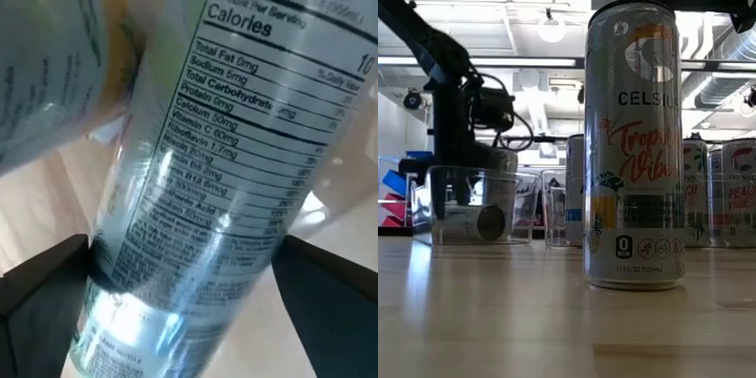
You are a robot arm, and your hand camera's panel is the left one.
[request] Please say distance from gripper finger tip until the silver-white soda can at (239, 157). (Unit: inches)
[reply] 1.8 inches.
